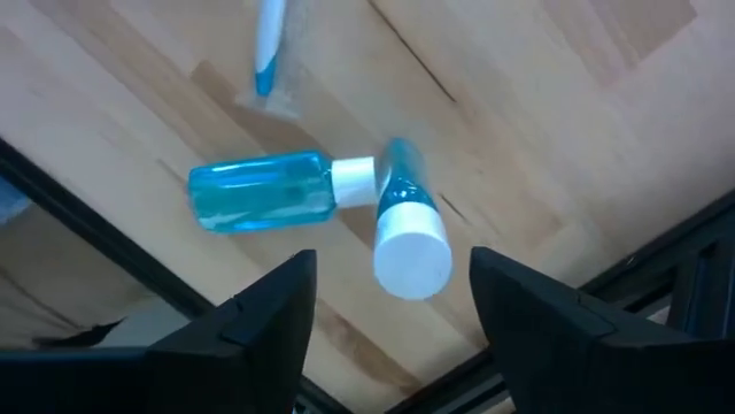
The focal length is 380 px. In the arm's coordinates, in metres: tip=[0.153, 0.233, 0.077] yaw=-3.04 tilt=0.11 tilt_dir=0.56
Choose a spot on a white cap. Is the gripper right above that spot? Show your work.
White cap: at (411, 259)
Where the gripper would land: (401, 258)
Offset right in the picture: about 0.003 m
Offset up in the picture: about 0.000 m
Picture right, in the arm's axes = (cos(yaw), sin(yaw)) = (cos(-3.04), sin(-3.04)) = (-0.995, -0.101)
Picture up, in the arm's axes = (-sin(yaw), cos(yaw)) = (0.101, -0.995)
Move = offset right * picture right + offset up * picture up = 0.003 * (-0.995, -0.101) + 0.000 * (0.101, -0.995) = (-0.003, 0.000) m
New position = tip + move = (0.153, 0.233) + (-0.003, 0.000) = (0.150, 0.233) m
Length of the move = sqrt((-0.003)^2 + 0.000^2) = 0.003 m
Lined up (within 0.02 m)? 0.003 < 0.02, so yes
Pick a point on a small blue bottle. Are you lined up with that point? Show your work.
Small blue bottle: at (267, 193)
Where the gripper would land: (401, 258)
Offset right in the picture: about -0.067 m
Offset up in the picture: about -0.008 m (as if seen from straight overhead; perspective puts the point's pixel above the landing spot)
Picture right, in the arm's axes = (cos(yaw), sin(yaw)) = (cos(-3.04), sin(-3.04)) = (-0.995, -0.101)
Picture up, in the arm's axes = (-sin(yaw), cos(yaw)) = (0.101, -0.995)
Move = offset right * picture right + offset up * picture up = -0.067 * (-0.995, -0.101) + (-0.008) * (0.101, -0.995) = (0.066, 0.015) m
New position = tip + move = (0.153, 0.233) + (0.066, 0.015) = (0.219, 0.248) m
Length of the move = sqrt(0.066^2 + 0.015^2) = 0.068 m
Lined up (within 0.02 m)? 0.068 >= 0.02, so no
